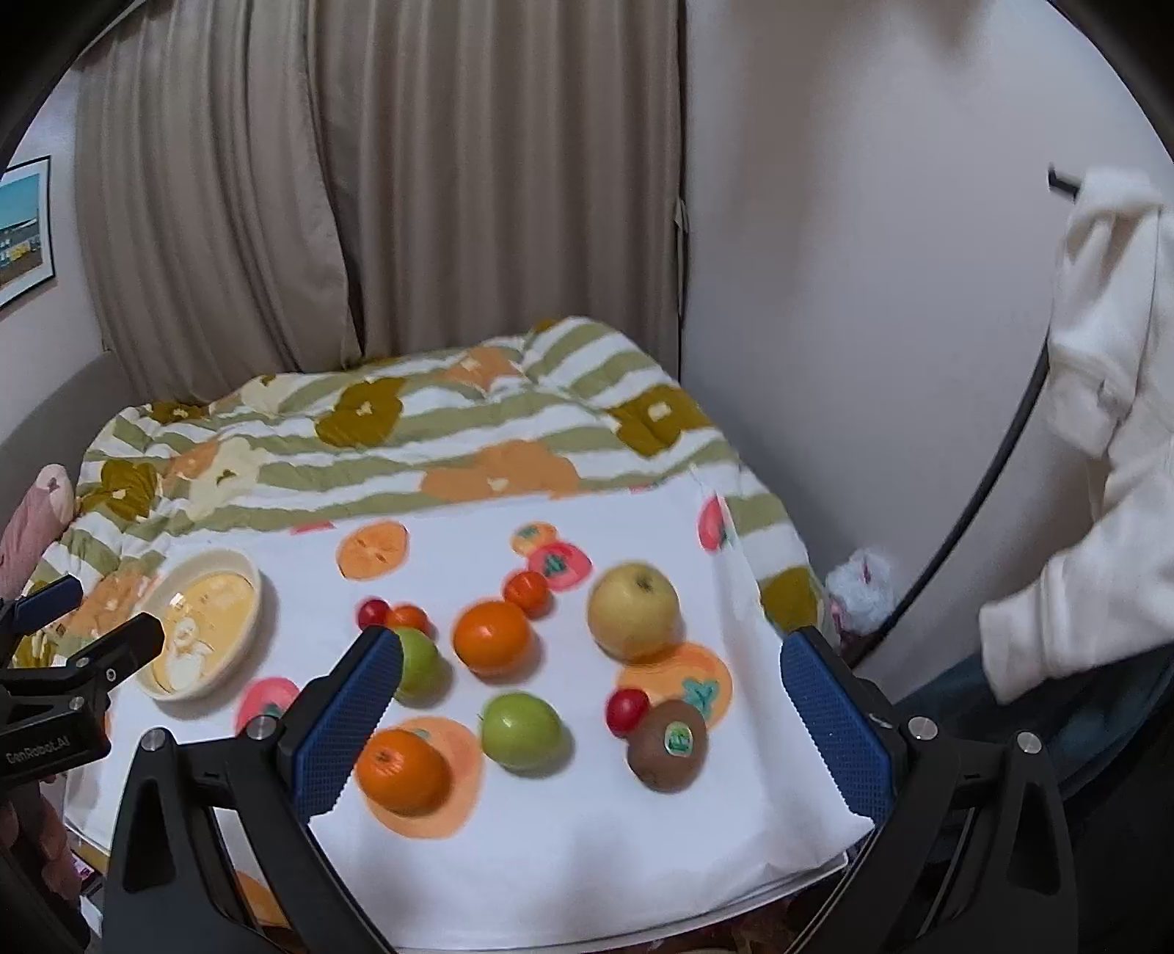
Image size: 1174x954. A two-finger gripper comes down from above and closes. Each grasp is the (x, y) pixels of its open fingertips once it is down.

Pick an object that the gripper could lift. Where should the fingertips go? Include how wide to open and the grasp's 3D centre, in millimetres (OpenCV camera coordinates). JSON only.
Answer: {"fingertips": [[608, 749], [721, 754]], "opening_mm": 77, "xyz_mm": [52, 168, 265]}

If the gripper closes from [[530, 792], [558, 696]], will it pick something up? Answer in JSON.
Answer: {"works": true}

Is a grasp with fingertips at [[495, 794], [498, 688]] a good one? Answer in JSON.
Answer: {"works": true}

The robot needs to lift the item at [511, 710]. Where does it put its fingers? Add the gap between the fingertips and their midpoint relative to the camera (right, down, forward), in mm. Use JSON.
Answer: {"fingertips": [[469, 755], [575, 719]], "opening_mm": 76, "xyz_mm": [-43, 156, 267]}

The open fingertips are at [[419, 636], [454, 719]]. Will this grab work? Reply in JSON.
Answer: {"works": false, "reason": "misses"}

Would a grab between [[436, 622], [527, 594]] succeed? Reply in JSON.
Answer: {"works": false, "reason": "slips"}

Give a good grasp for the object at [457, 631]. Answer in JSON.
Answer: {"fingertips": [[444, 661], [544, 631]]}

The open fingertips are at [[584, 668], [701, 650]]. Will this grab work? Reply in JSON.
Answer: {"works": false, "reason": "misses"}

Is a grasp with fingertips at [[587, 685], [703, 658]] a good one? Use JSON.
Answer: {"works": false, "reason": "misses"}

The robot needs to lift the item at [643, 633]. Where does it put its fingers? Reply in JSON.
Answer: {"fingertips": [[575, 609], [691, 620]]}

